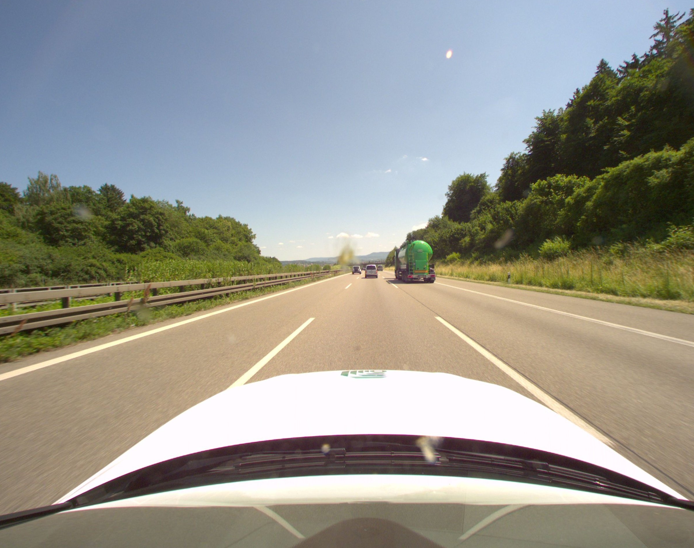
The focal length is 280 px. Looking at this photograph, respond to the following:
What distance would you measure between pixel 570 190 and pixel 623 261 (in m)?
12.3

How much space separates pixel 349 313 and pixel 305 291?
976 centimetres

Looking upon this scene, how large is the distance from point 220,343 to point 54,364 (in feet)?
8.02

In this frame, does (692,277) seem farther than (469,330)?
Yes

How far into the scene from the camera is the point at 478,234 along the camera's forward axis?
4047 cm

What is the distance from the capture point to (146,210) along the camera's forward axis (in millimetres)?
59003

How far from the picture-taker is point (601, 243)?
18564mm

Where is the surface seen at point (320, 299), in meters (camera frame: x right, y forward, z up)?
(-1.23, 13.28, -1.18)

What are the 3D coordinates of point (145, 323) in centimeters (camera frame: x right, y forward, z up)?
(-553, 806, -133)

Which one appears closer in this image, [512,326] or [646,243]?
[512,326]

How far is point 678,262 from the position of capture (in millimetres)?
11745

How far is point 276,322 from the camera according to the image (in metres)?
8.00

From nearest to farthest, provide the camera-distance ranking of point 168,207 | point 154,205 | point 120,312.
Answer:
point 120,312, point 154,205, point 168,207

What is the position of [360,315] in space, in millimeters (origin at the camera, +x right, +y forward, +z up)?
(438, 8801, -1272)

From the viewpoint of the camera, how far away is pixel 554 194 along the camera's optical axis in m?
23.9

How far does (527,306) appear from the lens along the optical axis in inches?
377

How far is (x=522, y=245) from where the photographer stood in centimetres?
3000

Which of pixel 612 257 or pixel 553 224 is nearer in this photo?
pixel 612 257

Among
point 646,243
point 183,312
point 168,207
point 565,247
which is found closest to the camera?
point 183,312

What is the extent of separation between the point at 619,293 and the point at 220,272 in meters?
18.3

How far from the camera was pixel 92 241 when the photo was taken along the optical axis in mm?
48219

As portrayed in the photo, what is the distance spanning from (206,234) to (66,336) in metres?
76.6

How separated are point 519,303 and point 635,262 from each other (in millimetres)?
9138
